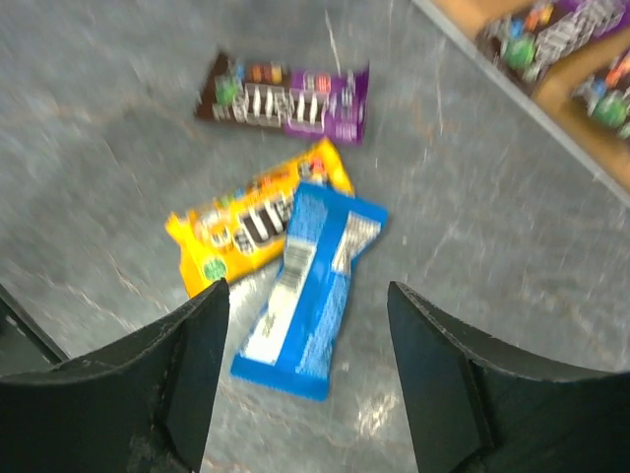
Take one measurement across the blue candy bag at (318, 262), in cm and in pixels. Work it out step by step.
True size: about 13.4 cm
Opposite edges: (276, 388), (342, 194)
Size in pixels = sqrt((342 - 276)^2 + (388 - 194)^2) = 205 px
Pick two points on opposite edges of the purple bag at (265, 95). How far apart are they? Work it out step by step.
True size: about 12.5 cm
Opposite edges: (203, 90), (365, 105)
Size in pixels = sqrt((365 - 203)^2 + (105 - 90)^2) = 163 px
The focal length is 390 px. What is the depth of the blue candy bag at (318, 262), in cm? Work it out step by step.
Depth = focal length * true size / size in pixels = 390 * 13.4 / 205 = 25.5 cm
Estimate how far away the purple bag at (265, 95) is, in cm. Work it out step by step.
Depth = focal length * true size / size in pixels = 390 * 12.5 / 163 = 29.9 cm
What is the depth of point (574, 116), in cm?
27.7
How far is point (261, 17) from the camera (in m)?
0.328
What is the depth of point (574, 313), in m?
0.259
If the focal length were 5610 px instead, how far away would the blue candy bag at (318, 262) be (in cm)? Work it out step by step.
Depth = focal length * true size / size in pixels = 5610 * 13.4 / 205 = 366.7 cm
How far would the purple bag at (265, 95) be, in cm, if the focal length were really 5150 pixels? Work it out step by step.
Depth = focal length * true size / size in pixels = 5150 * 12.5 / 163 = 394.9 cm
